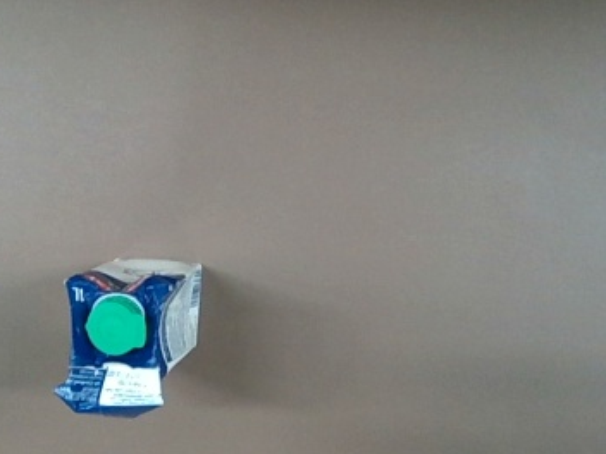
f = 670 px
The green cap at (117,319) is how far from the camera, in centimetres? 37 centimetres.
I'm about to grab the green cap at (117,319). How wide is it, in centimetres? 3 centimetres.
